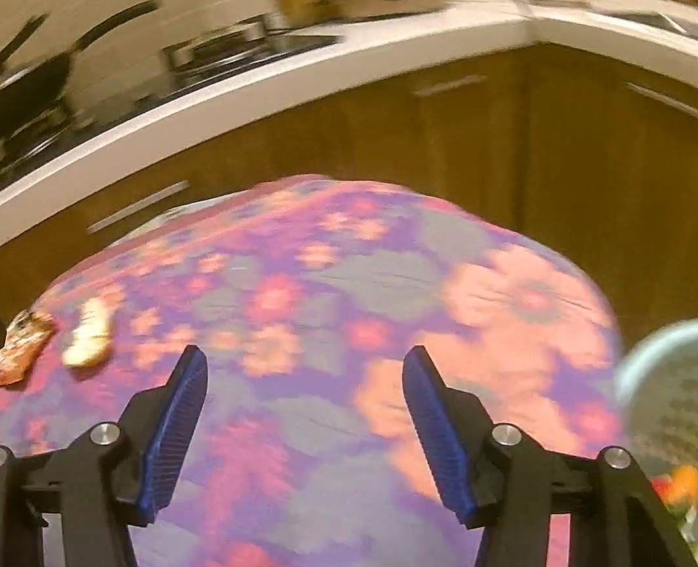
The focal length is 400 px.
Operator: Can you tell how far point (620, 189) is from the camera?
A: 62 cm
B: 108 cm
Robot: A
Operator: Along the optical axis, what's the offset from point (479, 259) to point (256, 248)?
A: 7 cm
B: 16 cm
C: 11 cm
D: 23 cm
Robot: A
Operator: what depth is point (346, 84) at
A: 50 cm
B: 33 cm
Robot: A
